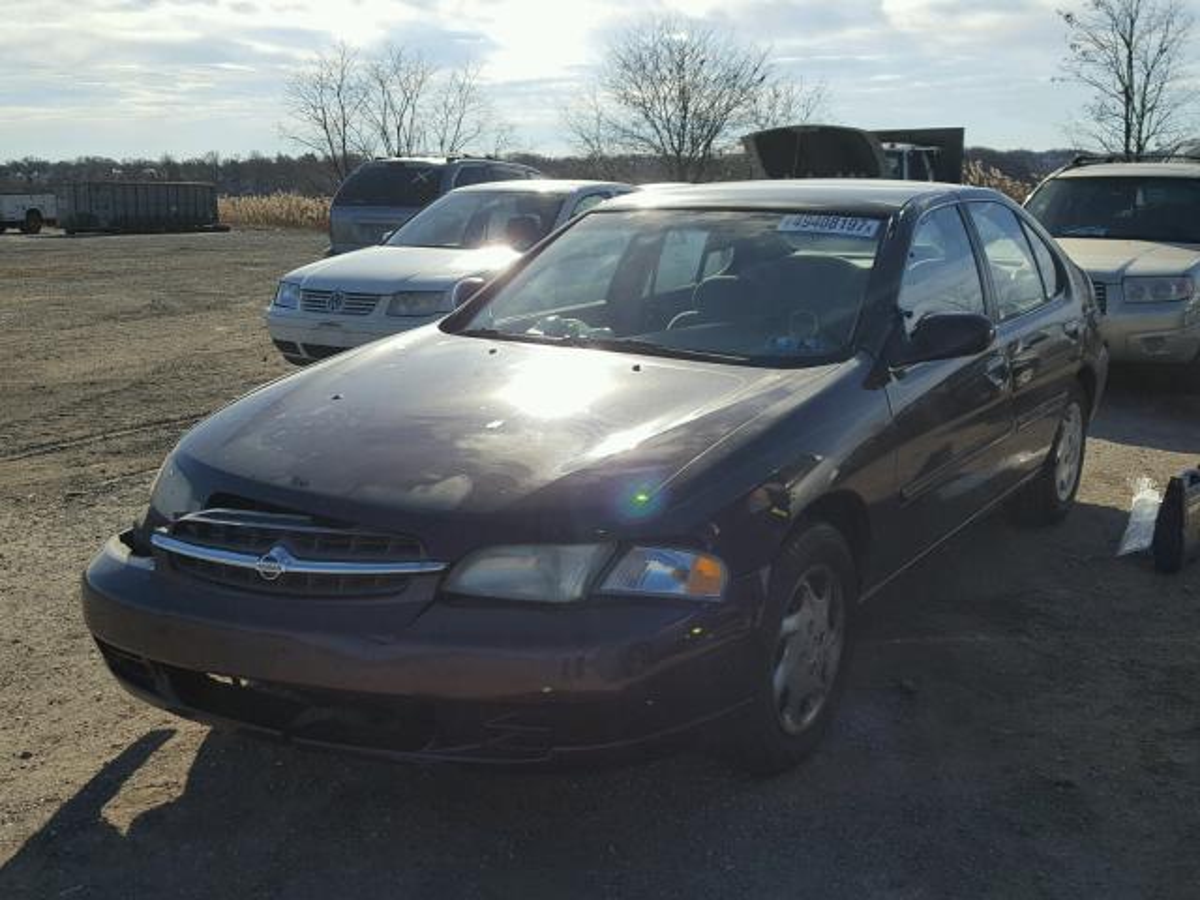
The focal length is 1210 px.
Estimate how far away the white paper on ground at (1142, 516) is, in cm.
579.3
